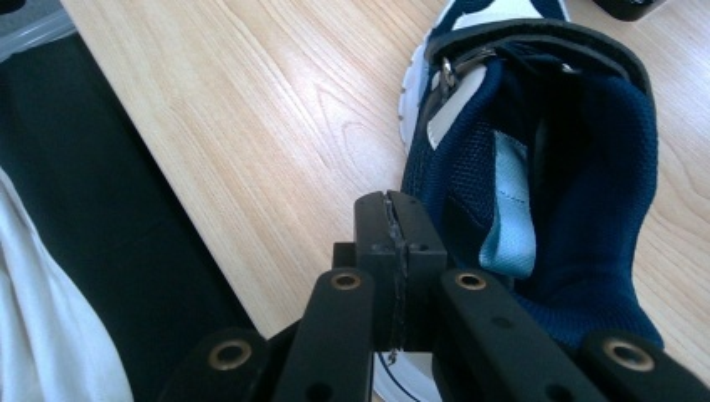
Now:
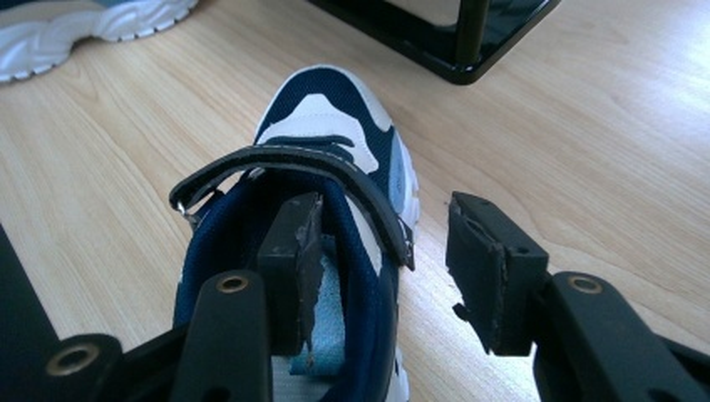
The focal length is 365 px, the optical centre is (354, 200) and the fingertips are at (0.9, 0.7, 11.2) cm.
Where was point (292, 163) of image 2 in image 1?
[586, 46]
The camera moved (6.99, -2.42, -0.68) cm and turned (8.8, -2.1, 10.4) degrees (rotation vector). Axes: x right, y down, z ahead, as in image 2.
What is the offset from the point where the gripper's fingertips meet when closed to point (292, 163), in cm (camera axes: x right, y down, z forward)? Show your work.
In image 1: (586, 46)
Lens distortion: small
Without the rotation = (586, 46) rotated by (-8.8, 2.1, -10.4) degrees = (565, 67)
Parallax in x = 565 - 292 = 273 px
Pixels from centre = 565 - 354 = 211 px
Depth = (focal length × move right - pixels from centre × move ahead) / parallax = (365 × 6.99 - 211 × (-0.68)) / 273 = (2551.35 - (-143.48)) / 273 = 2694.83 / 273 = 9.9 cm
Right of the camera = (x - centre x) × depth / focal length = (292 - 354) × 9.9 / 365 = -1.7 cm
Down from the camera = (y - centre y) × depth / focal length = (163 - 200) × 9.9 / 365 = -1.0 cm
Offset = (right, down, depth) - fingertips = (-1.7, -1.0, 9.9) - (0.9, 0.7, 11.2) = (-2.6, -1.7, -1.3) cm
Between the fingers? no
